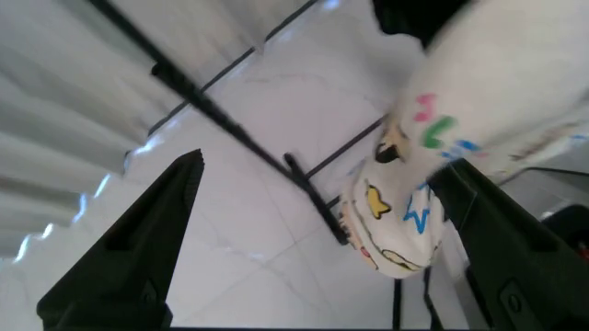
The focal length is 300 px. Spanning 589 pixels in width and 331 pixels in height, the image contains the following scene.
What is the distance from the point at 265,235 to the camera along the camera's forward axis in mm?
1116

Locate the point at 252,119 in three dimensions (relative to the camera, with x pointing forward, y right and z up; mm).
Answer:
(1333, -176, 215)

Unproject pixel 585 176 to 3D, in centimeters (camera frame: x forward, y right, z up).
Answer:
(63.6, 63.3, -1.8)

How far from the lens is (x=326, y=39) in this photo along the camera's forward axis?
52.59 inches

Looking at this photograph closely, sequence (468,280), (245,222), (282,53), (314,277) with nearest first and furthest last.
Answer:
(468,280) → (314,277) → (245,222) → (282,53)

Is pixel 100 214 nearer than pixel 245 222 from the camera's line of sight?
No

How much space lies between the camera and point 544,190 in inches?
24.85

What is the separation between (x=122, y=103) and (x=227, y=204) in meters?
0.68

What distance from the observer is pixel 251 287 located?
41.89 inches

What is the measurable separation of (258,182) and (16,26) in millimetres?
933

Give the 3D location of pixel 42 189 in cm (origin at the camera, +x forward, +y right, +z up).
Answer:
(137.9, -116.5, -10.1)

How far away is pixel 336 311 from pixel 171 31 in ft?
4.02

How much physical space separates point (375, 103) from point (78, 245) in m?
1.53

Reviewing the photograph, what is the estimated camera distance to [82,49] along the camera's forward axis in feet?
3.54

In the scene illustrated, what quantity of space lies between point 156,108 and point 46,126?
0.44 m

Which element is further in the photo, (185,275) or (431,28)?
(185,275)

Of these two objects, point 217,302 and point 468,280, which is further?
point 217,302

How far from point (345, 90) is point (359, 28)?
31.8 centimetres

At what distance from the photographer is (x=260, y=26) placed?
139.6 centimetres

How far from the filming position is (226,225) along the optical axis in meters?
1.19

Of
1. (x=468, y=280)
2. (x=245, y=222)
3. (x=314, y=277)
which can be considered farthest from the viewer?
(x=245, y=222)

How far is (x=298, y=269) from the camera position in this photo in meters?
1.03

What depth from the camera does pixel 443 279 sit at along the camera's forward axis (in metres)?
0.65
